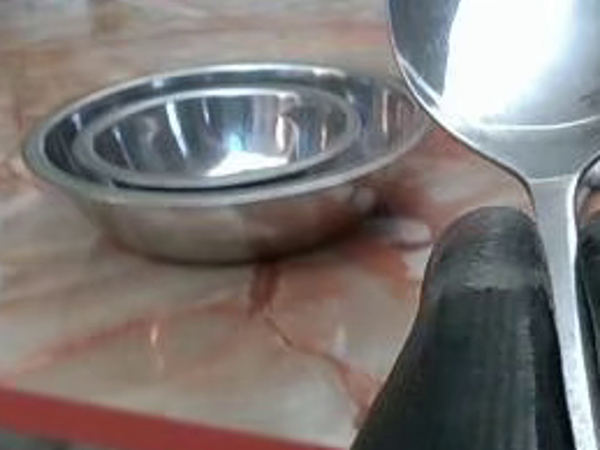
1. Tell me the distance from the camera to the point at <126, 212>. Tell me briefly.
It's 363 mm away.
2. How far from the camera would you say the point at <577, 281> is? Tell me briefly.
Depth: 90 mm.
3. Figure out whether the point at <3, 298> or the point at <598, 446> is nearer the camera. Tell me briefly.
Closer: the point at <598, 446>
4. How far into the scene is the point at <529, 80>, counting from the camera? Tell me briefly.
The point at <529, 80> sits about 117 mm away.
